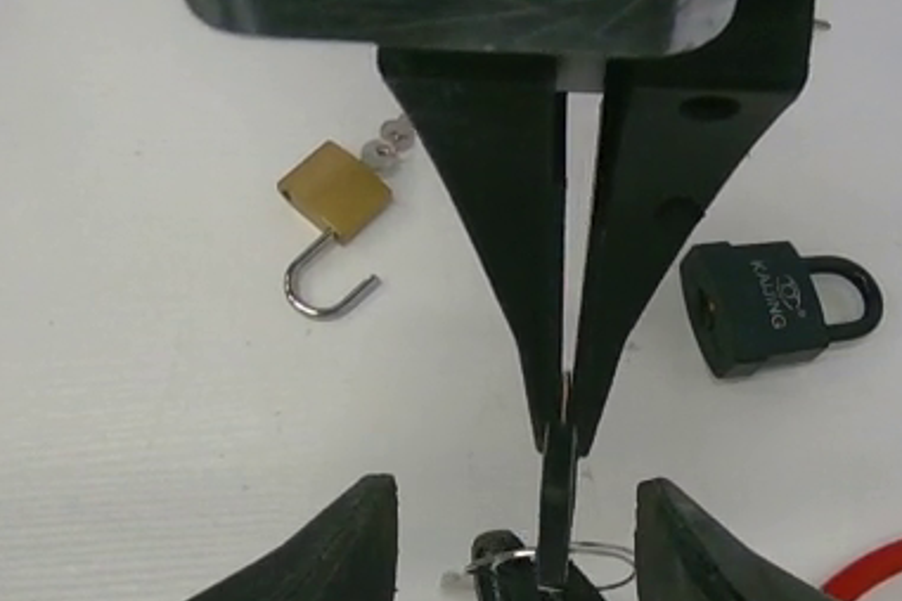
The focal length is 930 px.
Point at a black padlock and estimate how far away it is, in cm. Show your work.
Pixel: (751, 294)
Edge pixels: (771, 245), (797, 361)
Size in the image = sqrt((797 - 771)^2 + (361 - 245)^2) = 119 px
Real size: about 5.2 cm
Distance from the camera = focal length * real size / size in the image = 930 * 5.2 / 119 = 40.6 cm
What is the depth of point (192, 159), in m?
0.39
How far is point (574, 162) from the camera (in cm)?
42.1
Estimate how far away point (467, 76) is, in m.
0.11
